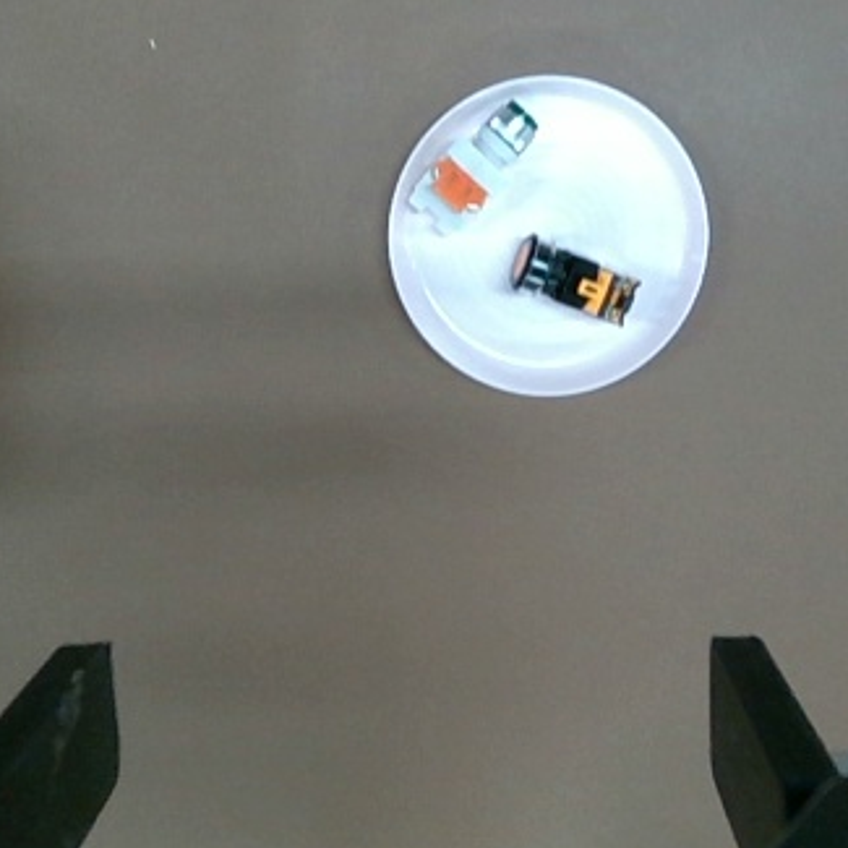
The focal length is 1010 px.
**Looking at the picture, what's the actual width of the white plate at pixel (551,196)?
Options: 0.698 meters | 0.363 meters | 0.189 meters**
0.189 meters

